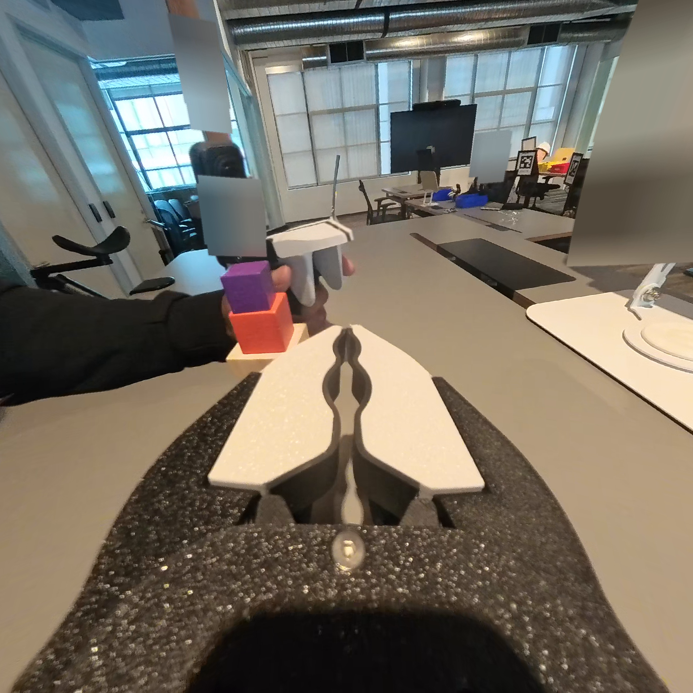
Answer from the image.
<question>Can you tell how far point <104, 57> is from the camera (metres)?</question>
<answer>3.03 metres</answer>
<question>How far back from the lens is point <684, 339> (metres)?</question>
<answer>0.25 metres</answer>
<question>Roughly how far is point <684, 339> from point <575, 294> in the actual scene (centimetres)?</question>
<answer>13 centimetres</answer>
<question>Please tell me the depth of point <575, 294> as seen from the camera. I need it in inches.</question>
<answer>14 inches</answer>
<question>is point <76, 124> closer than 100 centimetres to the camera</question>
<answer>no</answer>
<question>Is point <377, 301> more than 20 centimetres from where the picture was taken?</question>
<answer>yes</answer>
